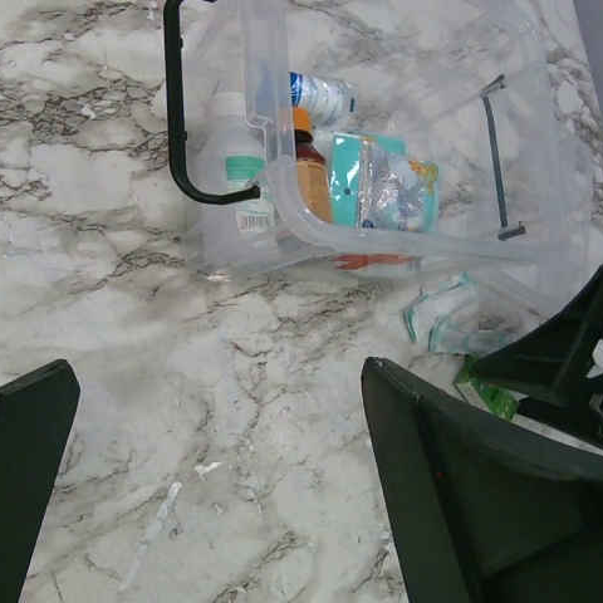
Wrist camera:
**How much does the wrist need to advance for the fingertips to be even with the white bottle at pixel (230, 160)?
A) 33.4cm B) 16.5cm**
B

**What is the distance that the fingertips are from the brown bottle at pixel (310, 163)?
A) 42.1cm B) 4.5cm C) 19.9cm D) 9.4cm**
C

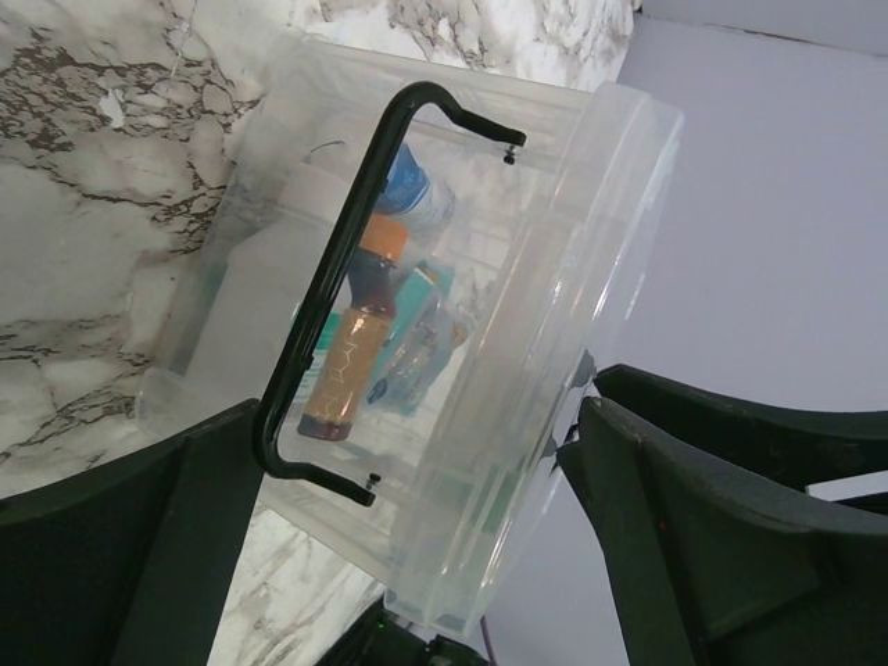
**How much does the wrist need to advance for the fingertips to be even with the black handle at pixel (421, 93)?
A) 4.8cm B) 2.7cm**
A

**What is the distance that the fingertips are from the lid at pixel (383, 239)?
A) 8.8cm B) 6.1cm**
A

